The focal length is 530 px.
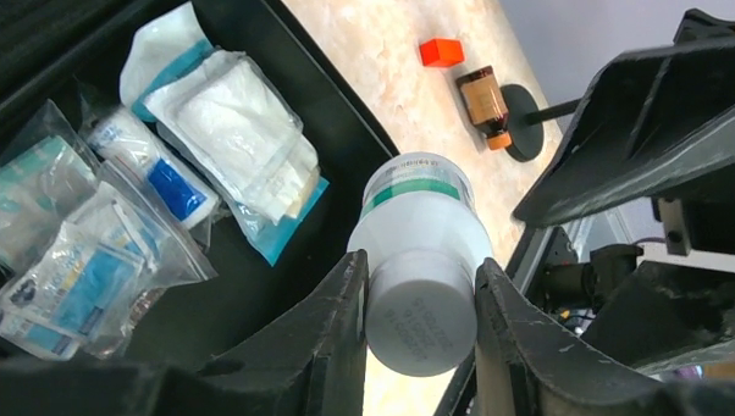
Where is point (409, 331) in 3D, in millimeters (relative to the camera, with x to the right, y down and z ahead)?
(11, 31, 132)

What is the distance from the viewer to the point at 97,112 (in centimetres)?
32.2

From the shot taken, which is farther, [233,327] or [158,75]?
[233,327]

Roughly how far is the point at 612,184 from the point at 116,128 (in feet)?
0.927

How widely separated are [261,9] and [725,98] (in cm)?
29.1

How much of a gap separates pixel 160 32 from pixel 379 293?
0.303 meters

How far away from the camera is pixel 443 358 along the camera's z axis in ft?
0.440

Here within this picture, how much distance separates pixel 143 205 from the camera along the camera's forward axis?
32.2cm

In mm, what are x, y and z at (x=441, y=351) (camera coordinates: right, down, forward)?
(19, 37, 134)

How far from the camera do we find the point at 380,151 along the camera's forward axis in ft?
1.364

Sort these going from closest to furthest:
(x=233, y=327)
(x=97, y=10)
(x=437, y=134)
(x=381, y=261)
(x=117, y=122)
(x=381, y=261), (x=97, y=10), (x=117, y=122), (x=233, y=327), (x=437, y=134)

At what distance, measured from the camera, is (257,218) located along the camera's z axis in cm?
39.0

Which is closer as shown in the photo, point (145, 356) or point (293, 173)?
point (145, 356)

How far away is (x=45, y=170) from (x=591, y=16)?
72.9 centimetres

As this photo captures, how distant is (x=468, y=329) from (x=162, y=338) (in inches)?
10.80

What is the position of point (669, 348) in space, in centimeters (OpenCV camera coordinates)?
(10.3, 4.8, 17.0)

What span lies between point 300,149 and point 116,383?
0.384 meters

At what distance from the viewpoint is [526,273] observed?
2.221ft

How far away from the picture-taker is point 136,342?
34.0 centimetres

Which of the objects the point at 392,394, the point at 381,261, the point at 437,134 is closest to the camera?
the point at 381,261

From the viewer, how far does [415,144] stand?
0.569 m

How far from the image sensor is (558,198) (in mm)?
150

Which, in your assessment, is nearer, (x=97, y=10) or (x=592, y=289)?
(x=97, y=10)
